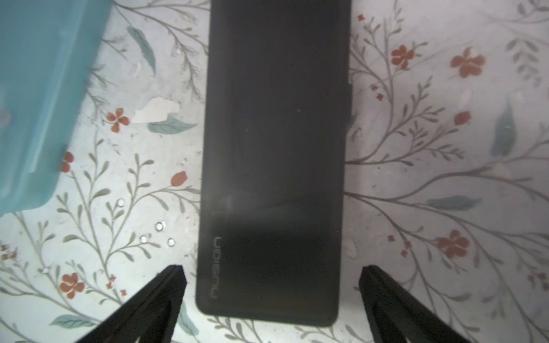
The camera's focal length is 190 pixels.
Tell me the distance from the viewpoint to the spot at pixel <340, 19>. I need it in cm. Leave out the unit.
11.1
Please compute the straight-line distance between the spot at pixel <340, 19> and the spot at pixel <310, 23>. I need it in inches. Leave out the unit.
0.7
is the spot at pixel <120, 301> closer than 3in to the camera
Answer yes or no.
no
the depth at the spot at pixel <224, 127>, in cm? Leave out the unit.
11.3
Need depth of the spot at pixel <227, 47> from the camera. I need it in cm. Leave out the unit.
11.5
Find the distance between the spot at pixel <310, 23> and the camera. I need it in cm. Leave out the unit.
11.1
